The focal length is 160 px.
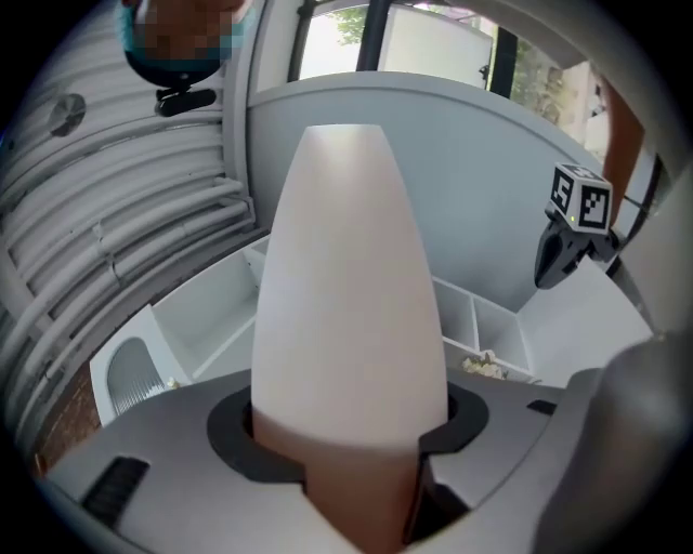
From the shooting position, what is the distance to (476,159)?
54.4cm

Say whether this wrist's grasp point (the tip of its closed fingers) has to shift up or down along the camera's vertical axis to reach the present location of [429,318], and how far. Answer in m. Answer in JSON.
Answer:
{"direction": "up", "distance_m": 0.036}

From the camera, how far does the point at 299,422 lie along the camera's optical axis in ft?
0.154

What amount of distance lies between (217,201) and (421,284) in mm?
1687

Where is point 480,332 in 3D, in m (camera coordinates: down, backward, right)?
(0.257, -0.627, 0.615)

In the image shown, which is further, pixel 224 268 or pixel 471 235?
pixel 471 235

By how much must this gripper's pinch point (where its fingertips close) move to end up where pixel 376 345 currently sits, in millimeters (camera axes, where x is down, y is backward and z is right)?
(-29, 53, 2)

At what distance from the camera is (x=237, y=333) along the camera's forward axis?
33.5cm

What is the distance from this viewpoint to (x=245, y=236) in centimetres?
131.8

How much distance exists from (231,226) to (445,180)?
1421 millimetres

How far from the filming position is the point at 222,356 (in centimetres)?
29.7

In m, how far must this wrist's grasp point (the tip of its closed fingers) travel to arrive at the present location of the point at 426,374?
0.061

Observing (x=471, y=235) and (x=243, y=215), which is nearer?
(x=471, y=235)

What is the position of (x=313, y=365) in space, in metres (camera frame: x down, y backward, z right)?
(0.030, -0.052, -0.012)

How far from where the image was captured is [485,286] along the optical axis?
0.836 meters

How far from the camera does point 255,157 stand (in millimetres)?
1061

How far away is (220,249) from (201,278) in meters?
0.873

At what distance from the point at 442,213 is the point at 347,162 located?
87.3 centimetres

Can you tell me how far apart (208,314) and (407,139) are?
3.874ft

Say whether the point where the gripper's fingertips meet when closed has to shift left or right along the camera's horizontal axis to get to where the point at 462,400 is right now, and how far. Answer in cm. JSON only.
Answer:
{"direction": "right", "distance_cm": 4.0}

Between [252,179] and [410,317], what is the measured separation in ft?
5.493

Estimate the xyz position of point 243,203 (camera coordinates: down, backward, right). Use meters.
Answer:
(-0.548, -1.027, -0.782)

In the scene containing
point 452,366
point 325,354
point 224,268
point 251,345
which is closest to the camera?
point 325,354

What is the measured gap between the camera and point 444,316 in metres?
0.669

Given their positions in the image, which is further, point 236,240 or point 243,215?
point 236,240

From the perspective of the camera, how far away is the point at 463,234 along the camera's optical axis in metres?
0.760

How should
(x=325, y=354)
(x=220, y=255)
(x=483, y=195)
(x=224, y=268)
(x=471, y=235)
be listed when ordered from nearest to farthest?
1. (x=325, y=354)
2. (x=224, y=268)
3. (x=483, y=195)
4. (x=471, y=235)
5. (x=220, y=255)
